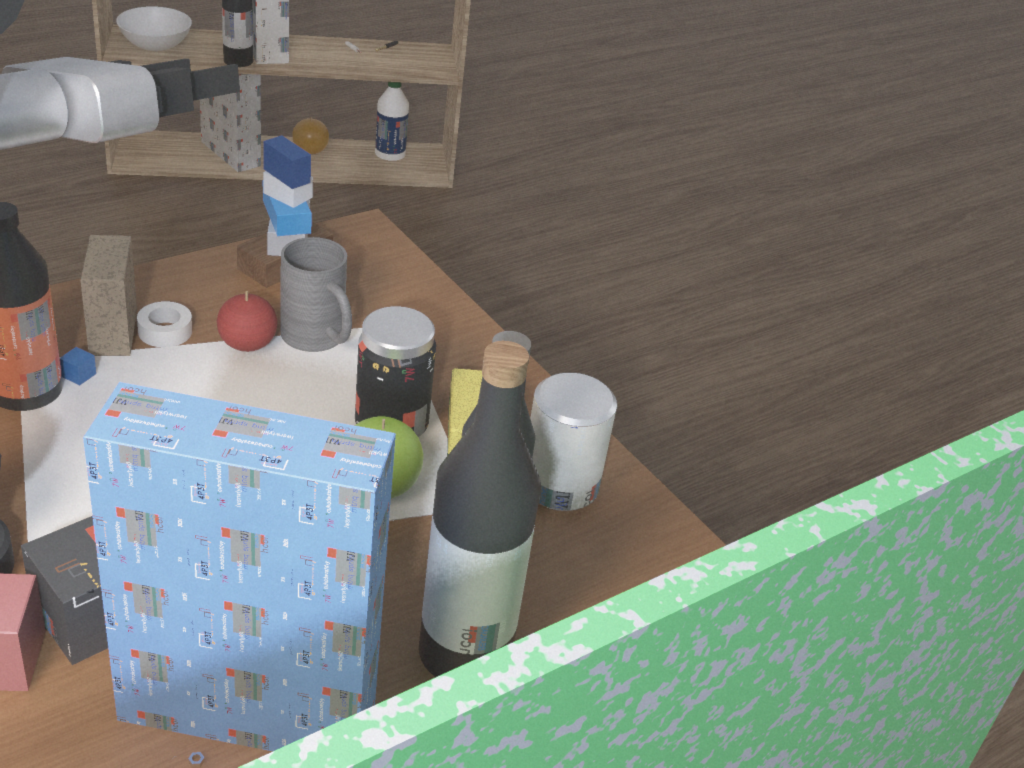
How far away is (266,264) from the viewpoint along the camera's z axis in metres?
1.386

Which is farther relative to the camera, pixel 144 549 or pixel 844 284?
pixel 844 284

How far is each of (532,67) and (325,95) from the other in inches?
23.03

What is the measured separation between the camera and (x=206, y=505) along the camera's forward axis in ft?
2.619

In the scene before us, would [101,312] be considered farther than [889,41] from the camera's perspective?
No

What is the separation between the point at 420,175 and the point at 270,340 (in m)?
1.592

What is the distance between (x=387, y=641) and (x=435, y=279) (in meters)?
0.531

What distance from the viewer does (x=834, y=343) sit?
252.1 cm

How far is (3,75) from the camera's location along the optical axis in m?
0.901

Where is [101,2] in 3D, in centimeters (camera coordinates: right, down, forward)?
(-81.2, -75.5, 253.8)

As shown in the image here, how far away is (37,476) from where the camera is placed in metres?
1.137

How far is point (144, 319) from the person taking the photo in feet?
4.278

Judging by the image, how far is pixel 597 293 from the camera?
2.564 meters

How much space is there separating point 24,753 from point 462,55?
1973mm

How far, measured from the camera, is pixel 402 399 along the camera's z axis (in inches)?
46.66

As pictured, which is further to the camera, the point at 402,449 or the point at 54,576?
the point at 402,449

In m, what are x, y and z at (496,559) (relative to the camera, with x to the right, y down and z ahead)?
(-0.011, 0.126, 0.924)

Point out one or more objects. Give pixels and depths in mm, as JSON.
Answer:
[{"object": "box", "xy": [109, 295], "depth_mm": 1235}, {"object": "mug", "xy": [314, 295], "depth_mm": 1280}]
